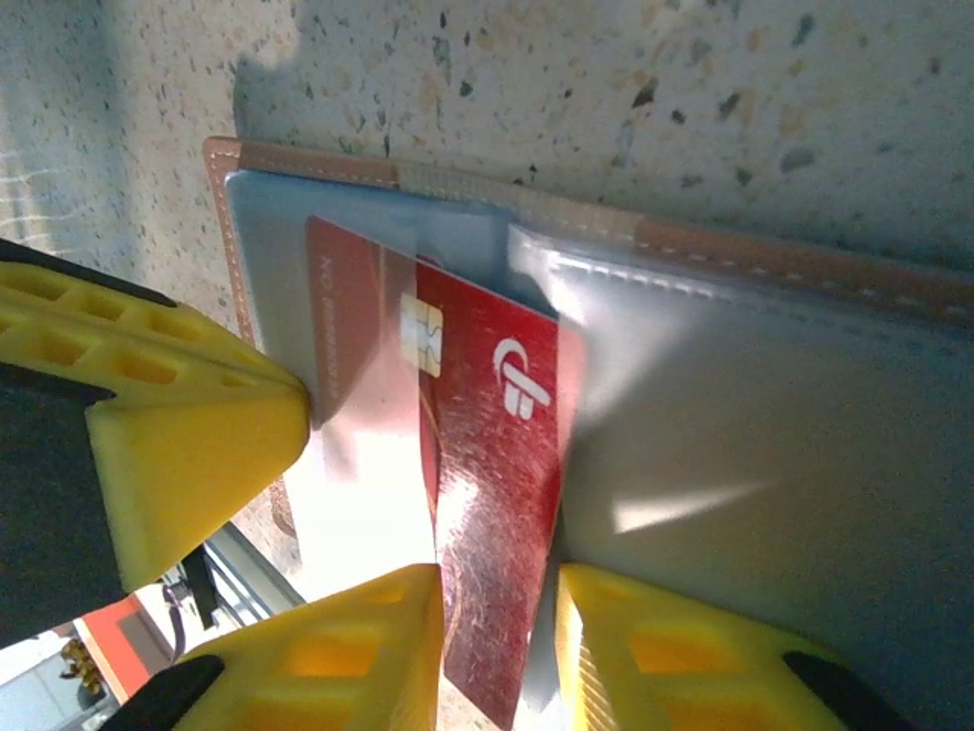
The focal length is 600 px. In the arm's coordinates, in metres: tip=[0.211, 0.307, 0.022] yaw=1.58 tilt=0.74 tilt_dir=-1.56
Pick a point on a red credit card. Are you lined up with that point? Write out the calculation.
Red credit card: at (504, 443)
Where the gripper would land if lowered straight down: (511, 581)
Gap right in the picture ≈ -0.002 m
Gap up in the picture ≈ 0.025 m
Picture right, in the arm's axes = (cos(yaw), sin(yaw)) = (cos(1.58), sin(1.58)) = (-0.009, 1.000)
Picture up, in the arm's axes = (-sin(yaw), cos(yaw)) = (-1.000, -0.009)
Move = gap right × picture right + gap up × picture up = -0.002 × (-0.009, 1.000) + 0.025 × (-1.000, -0.009) = (-0.025, -0.002) m
Goal = tip + move = (0.211, 0.307) + (-0.025, -0.002) = (0.186, 0.305) m
Distance to move = √((-0.025)² + (-0.002)²) = 0.025 m
Lined up (within 0.02 m)? 0.025 ≥ 0.02, so no
